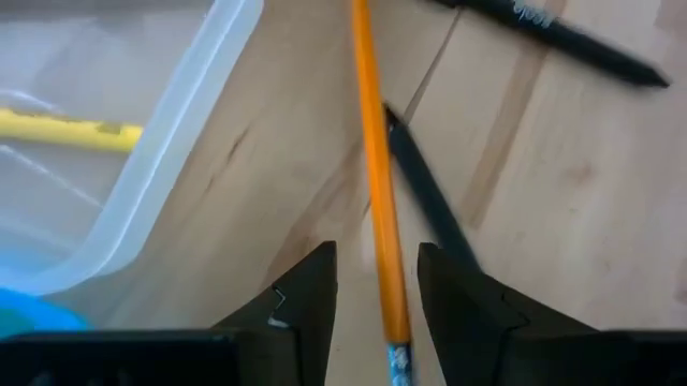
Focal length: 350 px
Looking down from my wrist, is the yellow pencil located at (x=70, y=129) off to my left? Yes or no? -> Yes.
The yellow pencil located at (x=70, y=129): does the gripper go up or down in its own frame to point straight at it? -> Up.
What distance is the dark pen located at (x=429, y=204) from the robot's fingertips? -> Approximately 1.7 inches.
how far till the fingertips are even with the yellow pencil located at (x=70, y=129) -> Approximately 1.0 inches.
